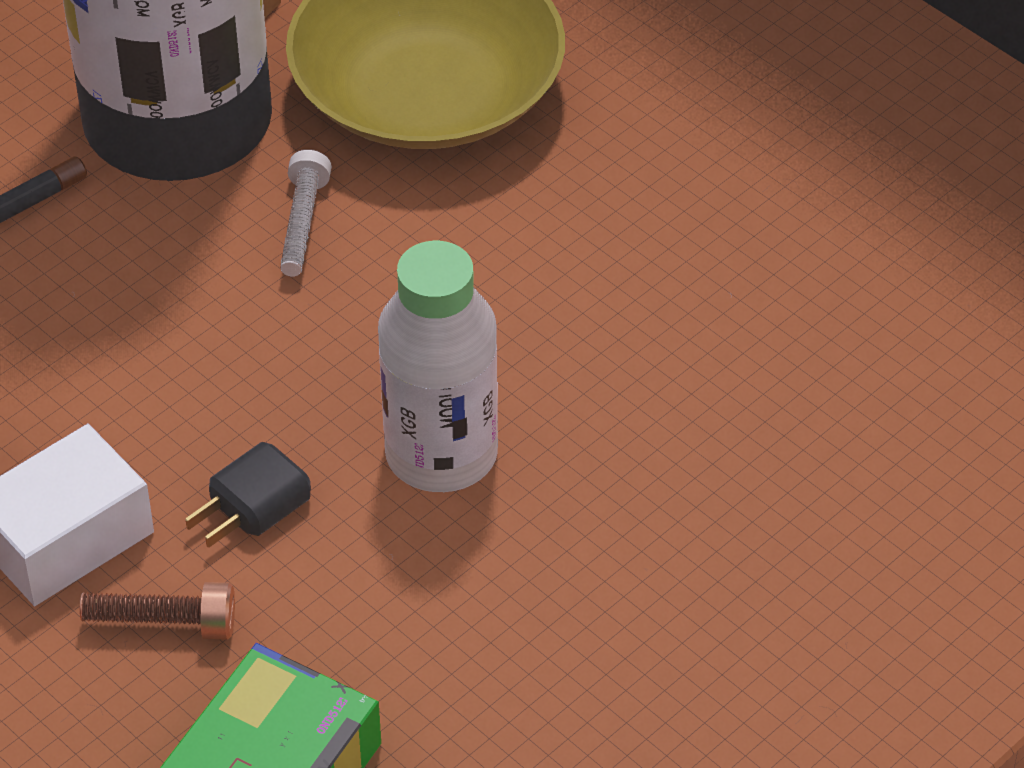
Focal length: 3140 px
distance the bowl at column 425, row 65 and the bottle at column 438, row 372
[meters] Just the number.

0.26

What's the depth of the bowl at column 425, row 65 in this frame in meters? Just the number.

1.47

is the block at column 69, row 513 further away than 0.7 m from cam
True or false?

True.

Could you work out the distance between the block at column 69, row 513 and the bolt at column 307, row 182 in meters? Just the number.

0.22

